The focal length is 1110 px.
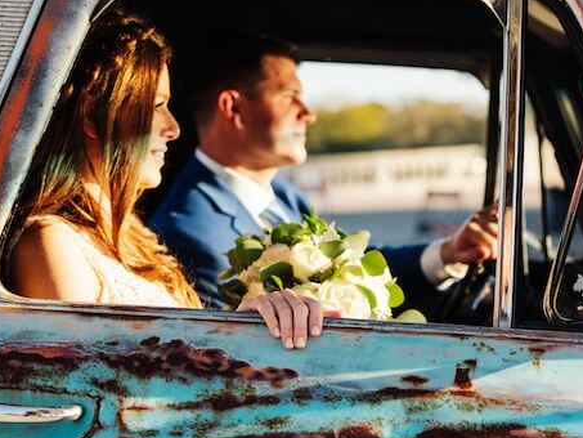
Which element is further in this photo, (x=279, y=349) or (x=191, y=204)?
(x=191, y=204)

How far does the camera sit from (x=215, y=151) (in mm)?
3922

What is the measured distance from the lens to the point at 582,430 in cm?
172

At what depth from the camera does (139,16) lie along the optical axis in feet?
8.31

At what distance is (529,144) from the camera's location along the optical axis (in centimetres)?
379

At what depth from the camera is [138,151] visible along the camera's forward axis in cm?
254

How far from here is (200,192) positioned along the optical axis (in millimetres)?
3633

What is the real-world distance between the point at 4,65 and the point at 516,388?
101cm

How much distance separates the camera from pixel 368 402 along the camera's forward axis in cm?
175

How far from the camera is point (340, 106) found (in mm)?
44162

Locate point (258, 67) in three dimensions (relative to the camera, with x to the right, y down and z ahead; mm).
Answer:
(-117, -530, 3877)

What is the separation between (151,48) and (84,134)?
295 mm

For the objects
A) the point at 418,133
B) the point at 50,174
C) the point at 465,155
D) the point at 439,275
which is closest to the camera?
the point at 50,174

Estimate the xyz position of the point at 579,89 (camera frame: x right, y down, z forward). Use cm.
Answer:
(87, -39, 334)

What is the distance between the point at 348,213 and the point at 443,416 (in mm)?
16539

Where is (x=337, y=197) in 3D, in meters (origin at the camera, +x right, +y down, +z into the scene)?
(0.97, -0.44, 23.06)

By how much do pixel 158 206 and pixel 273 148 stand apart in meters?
0.46

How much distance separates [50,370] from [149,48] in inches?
37.7

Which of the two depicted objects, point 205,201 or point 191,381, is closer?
point 191,381

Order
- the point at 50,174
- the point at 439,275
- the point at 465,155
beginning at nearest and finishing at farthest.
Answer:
the point at 50,174
the point at 439,275
the point at 465,155

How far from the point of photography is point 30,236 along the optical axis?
6.99 feet

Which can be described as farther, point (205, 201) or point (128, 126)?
point (205, 201)

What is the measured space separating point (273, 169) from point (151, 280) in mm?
1439
